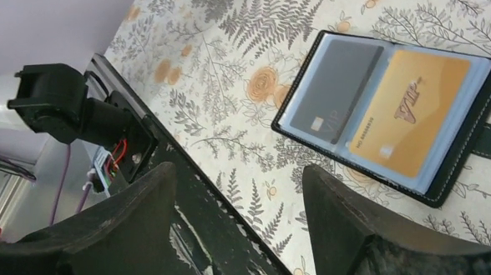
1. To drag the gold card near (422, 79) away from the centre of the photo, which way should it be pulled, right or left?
Right.
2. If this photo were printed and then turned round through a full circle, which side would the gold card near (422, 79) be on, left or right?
Right.
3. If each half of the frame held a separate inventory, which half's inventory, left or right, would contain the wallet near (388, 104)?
Right.
